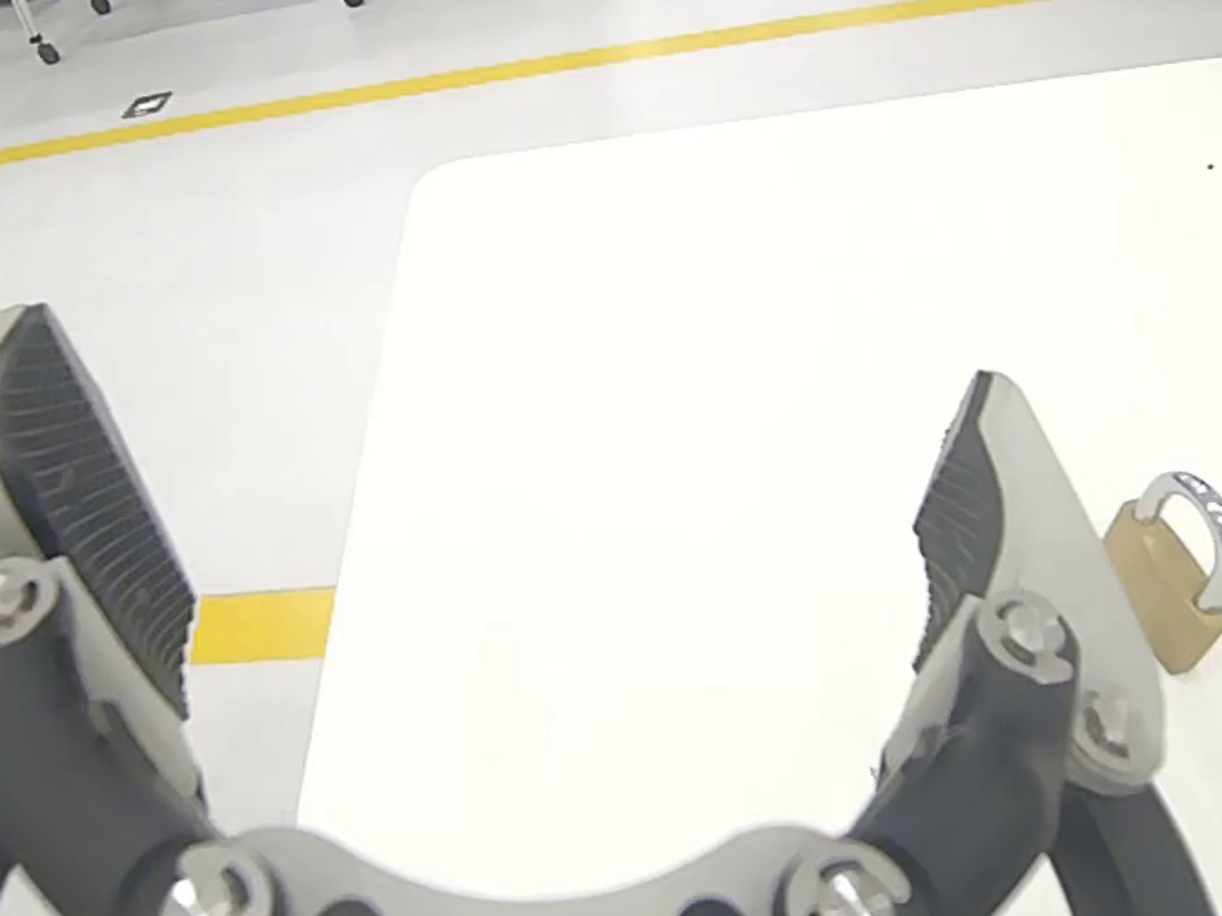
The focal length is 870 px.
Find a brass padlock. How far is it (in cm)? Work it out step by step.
Position in the image: (1181, 605)
Edges: (1148, 487), (1218, 636)
Apparent span = √((1218 − 1148)² + (636 − 487)²) = 165 px
Actual span ≈ 4.7 cm
Depth = focal length × actual span ÷ apparent span = 870 × 4.7 ÷ 165 = 24.8 cm
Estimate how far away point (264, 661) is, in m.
1.103
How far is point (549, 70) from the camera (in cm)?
215.3
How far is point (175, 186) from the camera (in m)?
2.040
